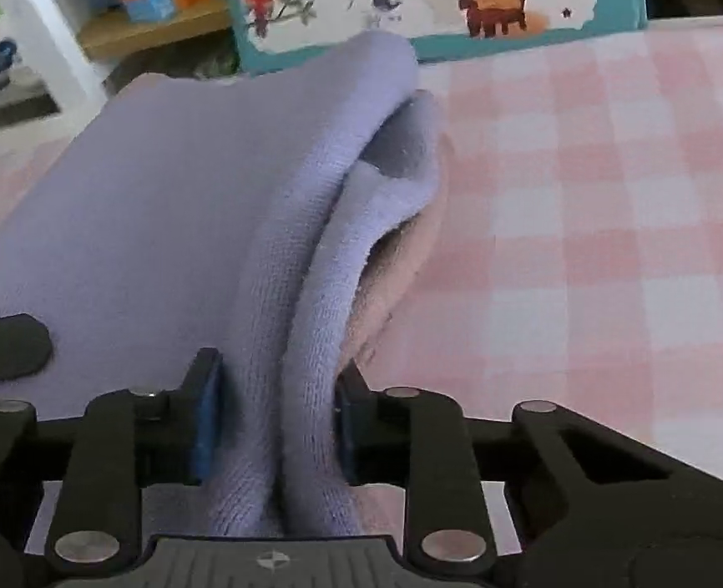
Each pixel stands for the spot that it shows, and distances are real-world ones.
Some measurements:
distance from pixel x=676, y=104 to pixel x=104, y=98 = 42 centimetres.
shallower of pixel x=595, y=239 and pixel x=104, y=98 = Pixel x=595, y=239.
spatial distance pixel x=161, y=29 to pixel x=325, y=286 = 37 centimetres.
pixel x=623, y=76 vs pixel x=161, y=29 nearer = Pixel x=623, y=76.
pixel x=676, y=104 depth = 25 centimetres.
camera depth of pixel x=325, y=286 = 12 centimetres.
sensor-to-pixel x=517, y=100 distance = 28 centimetres.
